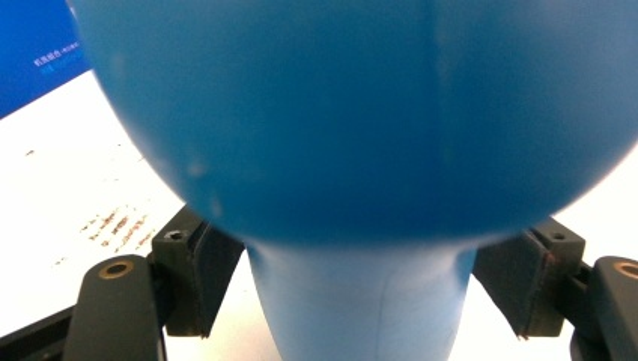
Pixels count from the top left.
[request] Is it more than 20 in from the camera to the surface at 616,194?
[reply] nope
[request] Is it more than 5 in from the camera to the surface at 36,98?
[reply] yep
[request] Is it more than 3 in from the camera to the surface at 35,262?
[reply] yep
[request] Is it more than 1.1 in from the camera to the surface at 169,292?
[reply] yep
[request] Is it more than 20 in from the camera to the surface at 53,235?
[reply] nope
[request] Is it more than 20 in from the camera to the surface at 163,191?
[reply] nope
